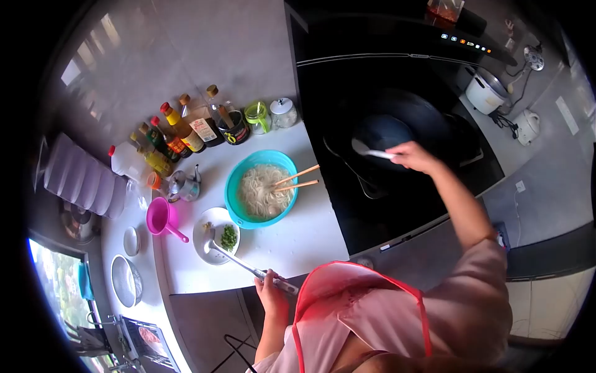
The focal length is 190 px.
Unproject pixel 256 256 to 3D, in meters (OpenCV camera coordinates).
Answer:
(-0.185, 0.214, 0.531)

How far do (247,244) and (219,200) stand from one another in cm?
18.2

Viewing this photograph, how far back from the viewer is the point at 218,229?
1.796 ft

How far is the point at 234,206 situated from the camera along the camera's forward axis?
0.507m

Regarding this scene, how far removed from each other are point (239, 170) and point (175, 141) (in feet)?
1.058

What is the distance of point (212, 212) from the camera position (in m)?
0.561

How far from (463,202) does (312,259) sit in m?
0.421

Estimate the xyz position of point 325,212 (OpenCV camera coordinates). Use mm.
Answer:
(25, 82, 584)

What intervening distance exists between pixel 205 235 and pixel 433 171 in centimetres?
66.1

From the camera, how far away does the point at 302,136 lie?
674 millimetres

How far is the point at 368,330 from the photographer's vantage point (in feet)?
0.671

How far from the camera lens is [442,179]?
351 millimetres

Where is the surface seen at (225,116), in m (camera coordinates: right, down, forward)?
(-0.287, -0.215, 0.521)

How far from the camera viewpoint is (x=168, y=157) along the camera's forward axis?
61.0 cm

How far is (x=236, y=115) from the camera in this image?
0.581 m

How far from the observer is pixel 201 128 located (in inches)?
22.09

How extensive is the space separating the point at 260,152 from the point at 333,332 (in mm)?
510
